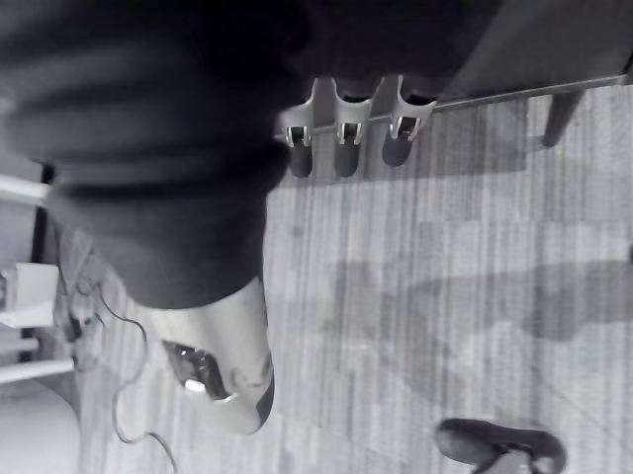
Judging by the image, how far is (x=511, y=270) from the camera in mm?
556

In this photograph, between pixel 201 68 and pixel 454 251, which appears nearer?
pixel 201 68

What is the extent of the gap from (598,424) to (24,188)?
1.785 metres

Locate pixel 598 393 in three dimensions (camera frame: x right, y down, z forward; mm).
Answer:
(475, 239, 472)

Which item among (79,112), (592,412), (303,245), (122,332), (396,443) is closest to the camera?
(79,112)

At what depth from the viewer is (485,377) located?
55.5cm

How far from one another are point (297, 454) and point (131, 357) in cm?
70.6

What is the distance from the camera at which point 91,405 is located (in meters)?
1.152

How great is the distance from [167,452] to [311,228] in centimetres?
83.3

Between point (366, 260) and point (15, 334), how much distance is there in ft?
5.593

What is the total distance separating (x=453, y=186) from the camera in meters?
0.628

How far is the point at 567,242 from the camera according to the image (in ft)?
1.707

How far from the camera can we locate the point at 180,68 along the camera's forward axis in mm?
102

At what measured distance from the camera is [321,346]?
28.84 inches

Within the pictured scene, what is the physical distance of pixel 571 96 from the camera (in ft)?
1.305

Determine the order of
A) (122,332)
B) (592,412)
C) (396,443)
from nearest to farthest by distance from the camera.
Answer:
1. (592,412)
2. (396,443)
3. (122,332)

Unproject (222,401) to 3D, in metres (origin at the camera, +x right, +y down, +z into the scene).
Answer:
(-0.056, 0.101, 0.194)

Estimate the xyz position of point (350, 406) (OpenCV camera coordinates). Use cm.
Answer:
(9.7, 36.1, 67.4)

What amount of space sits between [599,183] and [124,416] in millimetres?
1463

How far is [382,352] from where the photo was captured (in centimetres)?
65.7

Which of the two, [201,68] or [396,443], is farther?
[396,443]

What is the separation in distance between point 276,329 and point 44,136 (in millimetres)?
744

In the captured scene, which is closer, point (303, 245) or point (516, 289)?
point (516, 289)
